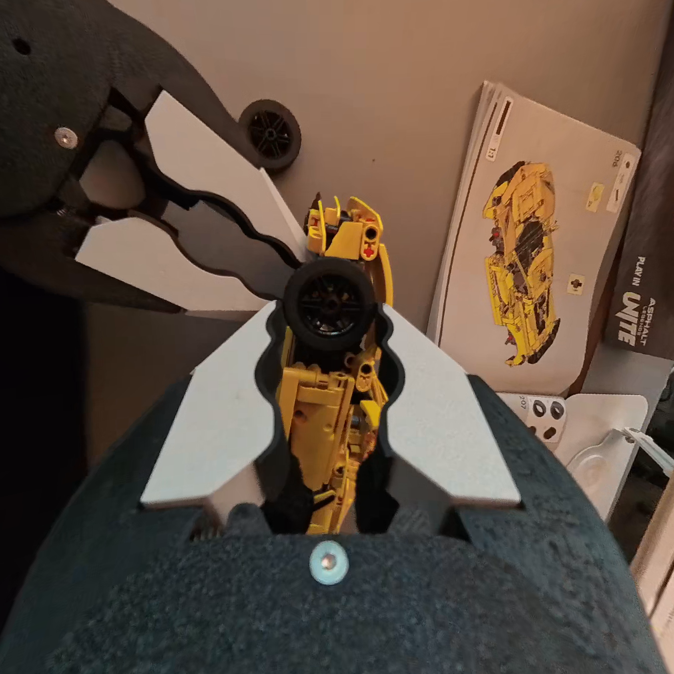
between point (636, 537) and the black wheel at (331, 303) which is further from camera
Point (636, 537)
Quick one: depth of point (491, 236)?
30.3 centimetres
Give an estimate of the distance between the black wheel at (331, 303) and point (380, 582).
11.4 centimetres
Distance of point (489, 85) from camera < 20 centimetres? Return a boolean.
False
